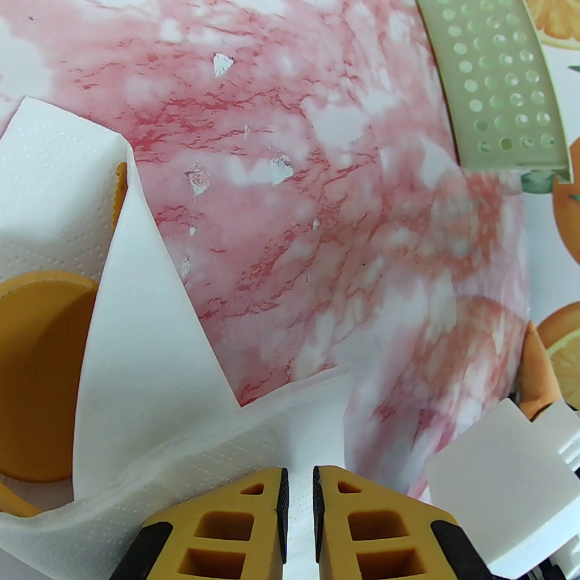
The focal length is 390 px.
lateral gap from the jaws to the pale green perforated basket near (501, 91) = 14.7 centimeters right.
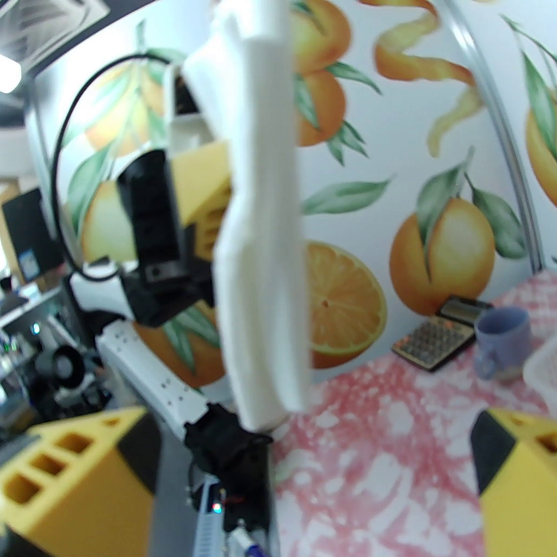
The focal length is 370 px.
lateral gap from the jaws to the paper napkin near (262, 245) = 1.9 centimeters left.
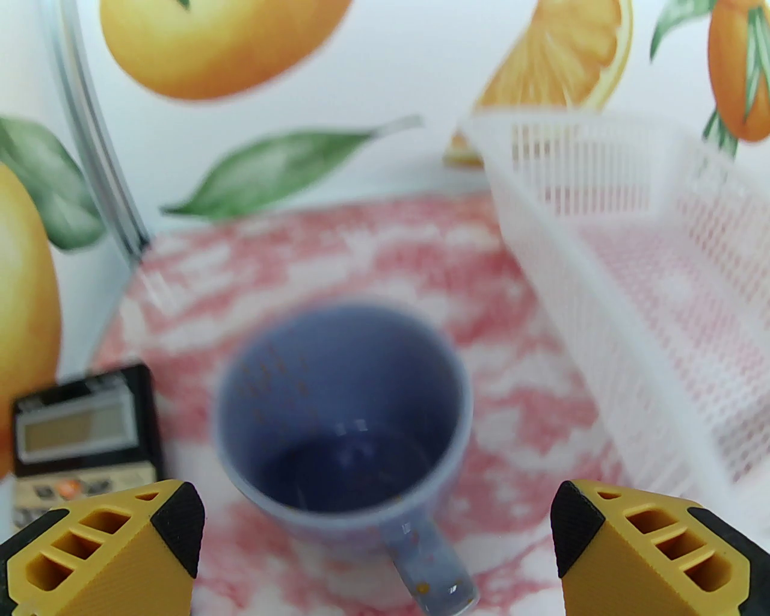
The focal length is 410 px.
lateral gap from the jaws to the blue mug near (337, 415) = 1.0 centimeters left.
